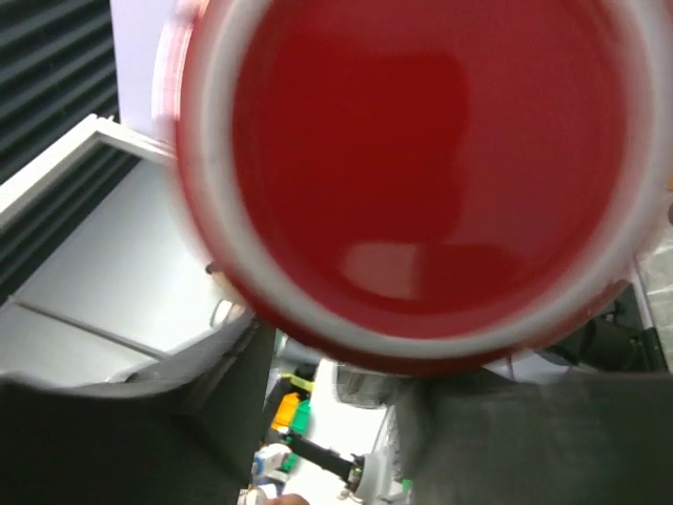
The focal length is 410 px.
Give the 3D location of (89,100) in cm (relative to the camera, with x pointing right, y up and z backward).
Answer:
(-132.8, 78.0, -212.6)

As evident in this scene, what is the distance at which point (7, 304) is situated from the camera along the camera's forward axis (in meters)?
2.329

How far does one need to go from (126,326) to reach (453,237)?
283.4 centimetres

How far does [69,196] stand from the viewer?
8.102ft

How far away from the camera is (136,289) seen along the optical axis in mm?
2632

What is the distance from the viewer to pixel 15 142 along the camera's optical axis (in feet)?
6.056

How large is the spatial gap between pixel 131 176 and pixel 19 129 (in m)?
1.179

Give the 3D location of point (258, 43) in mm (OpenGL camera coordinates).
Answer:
(-12, 29, -58)

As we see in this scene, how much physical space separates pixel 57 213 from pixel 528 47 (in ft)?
9.644

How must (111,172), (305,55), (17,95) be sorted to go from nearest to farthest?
(305,55) → (17,95) → (111,172)

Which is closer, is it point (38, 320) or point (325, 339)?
point (325, 339)

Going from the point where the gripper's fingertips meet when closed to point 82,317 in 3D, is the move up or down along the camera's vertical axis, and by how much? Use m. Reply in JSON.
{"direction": "down", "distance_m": 0.381}

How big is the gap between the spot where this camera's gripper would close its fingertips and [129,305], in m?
2.791

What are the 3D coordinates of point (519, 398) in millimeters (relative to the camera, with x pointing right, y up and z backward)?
(14, -12, -33)

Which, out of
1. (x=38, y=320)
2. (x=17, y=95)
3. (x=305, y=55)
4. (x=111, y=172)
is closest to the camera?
(x=305, y=55)

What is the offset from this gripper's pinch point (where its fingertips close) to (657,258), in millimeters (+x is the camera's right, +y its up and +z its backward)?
(409, 8, -376)

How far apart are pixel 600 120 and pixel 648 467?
54mm

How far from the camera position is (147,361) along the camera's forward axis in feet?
7.991

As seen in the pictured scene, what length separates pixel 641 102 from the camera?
0.202 feet

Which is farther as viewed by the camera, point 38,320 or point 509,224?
point 38,320

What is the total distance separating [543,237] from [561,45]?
0.030 meters

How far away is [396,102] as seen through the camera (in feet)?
0.212

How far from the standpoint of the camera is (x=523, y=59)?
0.210ft

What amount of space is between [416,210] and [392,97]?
0.061ft

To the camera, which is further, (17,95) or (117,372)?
(117,372)

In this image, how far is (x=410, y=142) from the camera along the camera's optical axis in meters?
0.066

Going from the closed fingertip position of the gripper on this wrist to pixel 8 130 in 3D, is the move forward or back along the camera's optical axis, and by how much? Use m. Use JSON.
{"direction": "forward", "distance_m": 1.651}
